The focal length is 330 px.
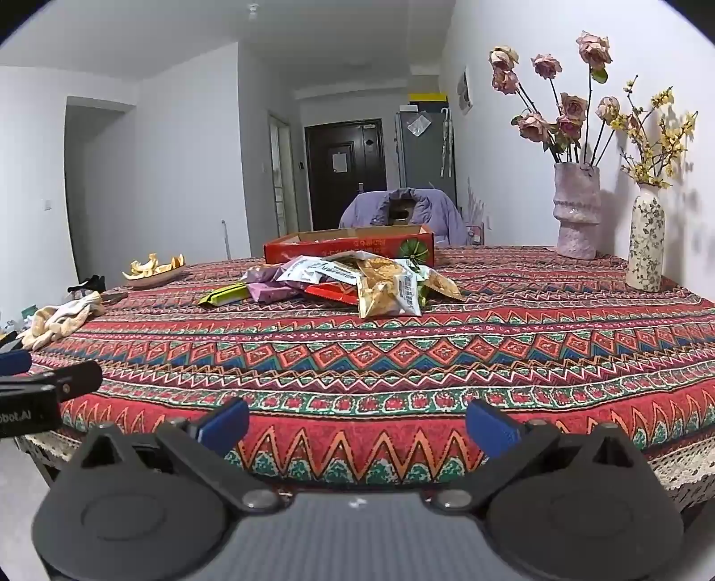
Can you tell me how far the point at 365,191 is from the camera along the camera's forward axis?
4.727 m

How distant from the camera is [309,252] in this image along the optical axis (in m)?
0.613

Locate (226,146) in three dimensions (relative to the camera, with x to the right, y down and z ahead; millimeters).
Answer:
(-1251, -1647, 2615)

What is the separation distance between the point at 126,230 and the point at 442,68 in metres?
3.898

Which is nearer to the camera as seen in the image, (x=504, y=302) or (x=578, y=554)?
(x=578, y=554)

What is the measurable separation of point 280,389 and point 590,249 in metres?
0.781

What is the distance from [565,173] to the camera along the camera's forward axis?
2.029ft

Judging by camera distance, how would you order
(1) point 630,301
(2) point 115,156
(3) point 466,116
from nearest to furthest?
(1) point 630,301 < (3) point 466,116 < (2) point 115,156

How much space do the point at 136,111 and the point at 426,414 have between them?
13.568ft

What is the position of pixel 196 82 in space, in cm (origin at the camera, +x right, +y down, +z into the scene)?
(-162.8, -239.2, 235.7)

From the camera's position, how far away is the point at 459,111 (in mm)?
2309

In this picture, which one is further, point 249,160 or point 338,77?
point 338,77

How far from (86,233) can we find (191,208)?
180.7 centimetres

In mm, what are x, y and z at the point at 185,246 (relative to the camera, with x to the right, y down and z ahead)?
(-1787, -780, 3015)

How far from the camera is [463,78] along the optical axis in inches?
74.41

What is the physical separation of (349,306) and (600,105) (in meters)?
0.746

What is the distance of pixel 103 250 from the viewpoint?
311.3 centimetres

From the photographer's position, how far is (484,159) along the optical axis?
1874 mm

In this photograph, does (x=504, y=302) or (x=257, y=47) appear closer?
(x=504, y=302)

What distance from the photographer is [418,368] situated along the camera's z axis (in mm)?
276

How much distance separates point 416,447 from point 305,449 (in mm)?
69

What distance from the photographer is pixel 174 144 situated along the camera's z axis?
8.567ft

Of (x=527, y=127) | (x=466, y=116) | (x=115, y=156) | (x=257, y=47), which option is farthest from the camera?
(x=115, y=156)
